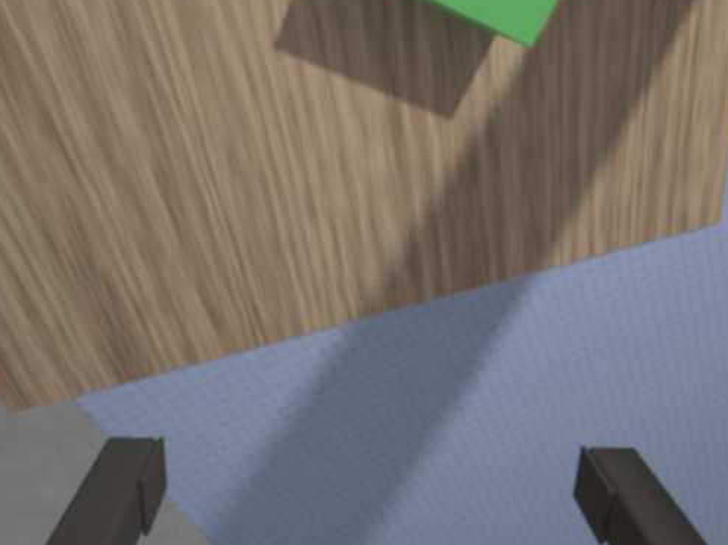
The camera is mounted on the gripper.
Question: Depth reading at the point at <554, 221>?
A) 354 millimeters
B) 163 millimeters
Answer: A)

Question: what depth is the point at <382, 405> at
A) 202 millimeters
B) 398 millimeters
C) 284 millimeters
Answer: B)

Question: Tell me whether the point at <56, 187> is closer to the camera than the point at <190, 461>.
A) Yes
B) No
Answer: A)

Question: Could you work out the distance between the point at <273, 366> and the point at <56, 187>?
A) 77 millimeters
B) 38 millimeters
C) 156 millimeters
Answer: C)

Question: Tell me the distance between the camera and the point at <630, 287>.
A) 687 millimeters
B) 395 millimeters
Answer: B)

